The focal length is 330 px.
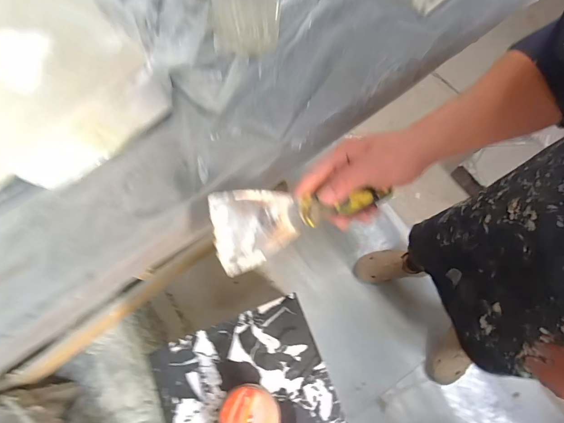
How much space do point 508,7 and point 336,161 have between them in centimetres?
35.6

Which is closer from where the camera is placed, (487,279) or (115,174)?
(115,174)

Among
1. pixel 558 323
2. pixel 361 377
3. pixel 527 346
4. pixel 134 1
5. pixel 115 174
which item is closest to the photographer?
pixel 115 174

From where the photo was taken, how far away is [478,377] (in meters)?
1.105

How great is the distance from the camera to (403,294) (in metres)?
1.185

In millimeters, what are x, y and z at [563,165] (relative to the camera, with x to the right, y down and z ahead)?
(439, -71, 514)

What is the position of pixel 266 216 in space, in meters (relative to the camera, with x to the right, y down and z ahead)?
(-0.015, 0.005, 0.320)

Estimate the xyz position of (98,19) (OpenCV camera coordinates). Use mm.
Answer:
(-187, -196, 351)

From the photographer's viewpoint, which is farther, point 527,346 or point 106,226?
point 527,346

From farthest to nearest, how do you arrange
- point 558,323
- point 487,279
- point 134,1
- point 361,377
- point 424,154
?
point 361,377 → point 487,279 → point 558,323 → point 134,1 → point 424,154

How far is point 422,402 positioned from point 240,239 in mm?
1132

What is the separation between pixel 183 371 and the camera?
67.5 centimetres

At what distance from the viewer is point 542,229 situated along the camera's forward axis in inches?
22.07

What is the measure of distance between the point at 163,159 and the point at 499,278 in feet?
2.365

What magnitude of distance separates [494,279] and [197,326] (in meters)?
0.954

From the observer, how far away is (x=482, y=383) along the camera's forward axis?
110.0 cm

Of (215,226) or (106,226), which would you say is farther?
(106,226)

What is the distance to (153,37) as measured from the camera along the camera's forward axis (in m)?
0.429

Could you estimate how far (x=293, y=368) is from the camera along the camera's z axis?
0.667 meters

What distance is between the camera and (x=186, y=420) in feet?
2.112

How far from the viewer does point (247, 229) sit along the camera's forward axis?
1.034ft

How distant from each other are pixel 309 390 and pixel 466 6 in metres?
0.682

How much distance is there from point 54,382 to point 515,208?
1379 millimetres
